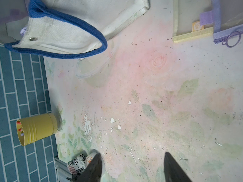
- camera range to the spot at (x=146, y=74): 12.6 inches
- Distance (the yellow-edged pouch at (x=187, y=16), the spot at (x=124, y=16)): 6.1 inches
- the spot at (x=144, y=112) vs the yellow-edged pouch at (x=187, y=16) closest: the yellow-edged pouch at (x=187, y=16)
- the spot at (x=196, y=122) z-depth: 10.0 inches
